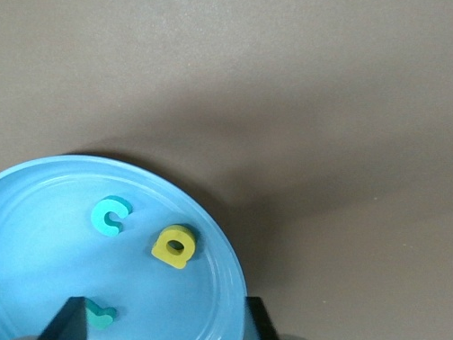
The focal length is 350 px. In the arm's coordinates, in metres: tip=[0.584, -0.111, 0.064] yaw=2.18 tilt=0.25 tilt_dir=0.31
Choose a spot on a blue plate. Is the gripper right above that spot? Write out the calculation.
Blue plate: pixel (23, 248)
Spot straight below the gripper: (177, 247)
Gap right in the image ≈ -0.103 m
Gap up in the image ≈ -0.005 m
Image right, in the arm's axes = (cos(yaw), sin(yaw)) = (cos(2.18), sin(2.18)) = (-0.572, 0.820)
Image up, in the arm's axes = (-sin(yaw), cos(yaw)) = (-0.820, -0.572)
Move = gap right × image right + gap up × image up = -0.103 × (-0.572, 0.820) + (-0.005) × (-0.820, -0.572) = (0.063, -0.082) m
New position = tip + move = (0.584, -0.111) + (0.063, -0.082) = (0.647, -0.193) m
Distance to move = √(0.063² + (-0.082)²) = 0.103 m
Lined up (within 0.02 m)? 0.103 ≥ 0.02, so no
